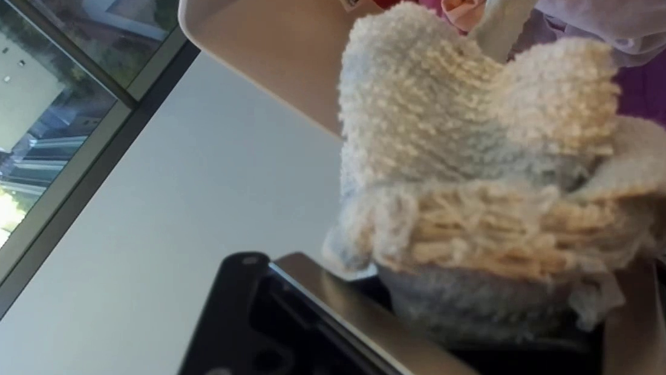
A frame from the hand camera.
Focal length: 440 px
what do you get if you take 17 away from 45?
you get 28.
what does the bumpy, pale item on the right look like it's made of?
it looks like it's made of soft, fuzzy knitted fabric.
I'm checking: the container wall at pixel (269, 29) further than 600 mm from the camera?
No.
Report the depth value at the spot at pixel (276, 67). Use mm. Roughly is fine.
388 mm.
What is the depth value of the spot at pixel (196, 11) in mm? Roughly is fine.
341 mm.
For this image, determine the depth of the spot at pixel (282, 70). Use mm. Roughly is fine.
391 mm.
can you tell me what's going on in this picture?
it's a tilted close-up of a fuzzy cream and grey piece of fabric by a black and metallic gripper, with a pale bin of other cloth behind it and a window at the upper left.
